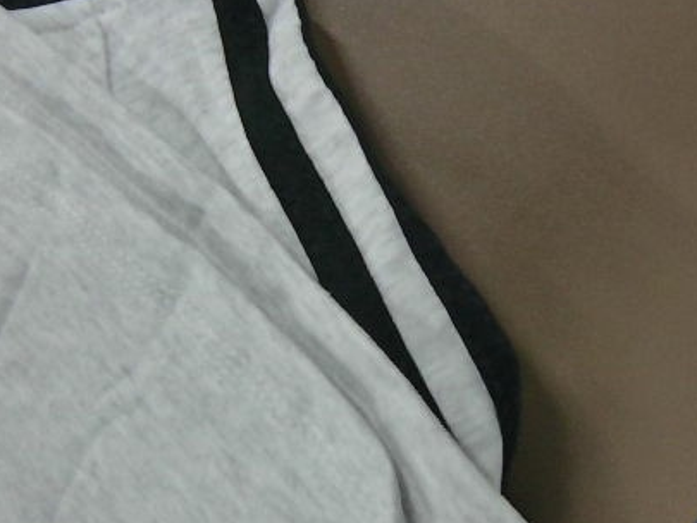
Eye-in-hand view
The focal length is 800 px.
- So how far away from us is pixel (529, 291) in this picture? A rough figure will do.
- I'd estimate 19 centimeters.
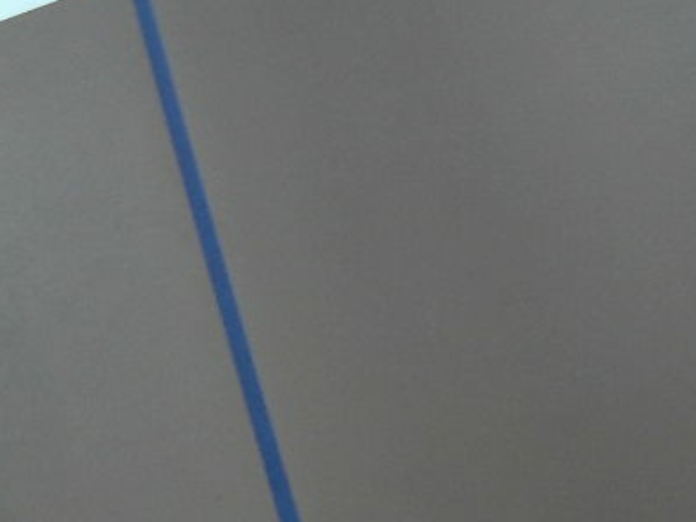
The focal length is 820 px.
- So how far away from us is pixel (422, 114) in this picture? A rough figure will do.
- I'd estimate 45 centimeters.
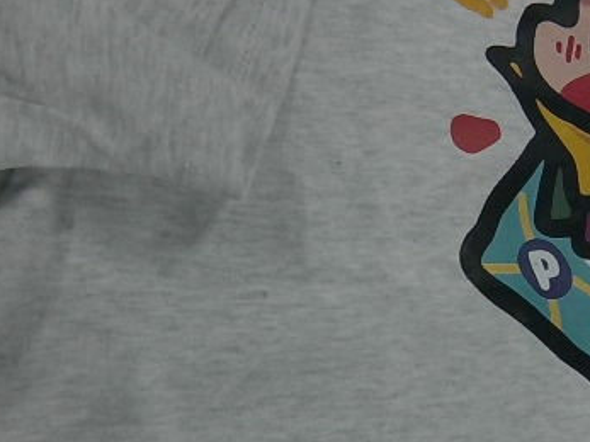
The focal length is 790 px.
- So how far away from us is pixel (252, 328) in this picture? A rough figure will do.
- I'd estimate 25 centimeters.
